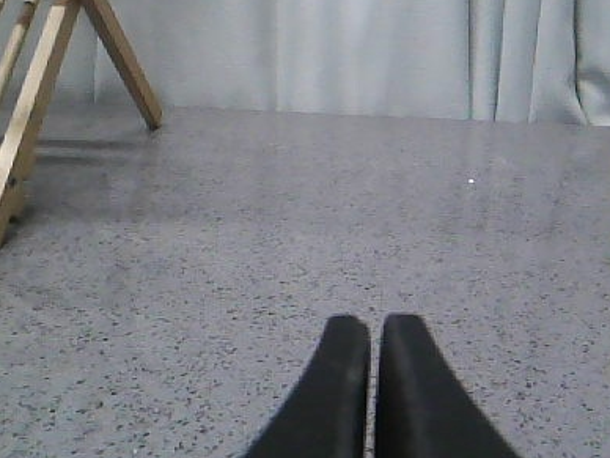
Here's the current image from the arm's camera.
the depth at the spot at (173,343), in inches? Around 13.3 inches.
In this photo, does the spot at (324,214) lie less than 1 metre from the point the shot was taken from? Yes.
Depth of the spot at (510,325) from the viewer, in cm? Around 35.4 centimetres.
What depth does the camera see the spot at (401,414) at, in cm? Around 8.8 centimetres.
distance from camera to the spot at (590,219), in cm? Around 48.7 centimetres.
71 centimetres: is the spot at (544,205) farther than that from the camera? No.
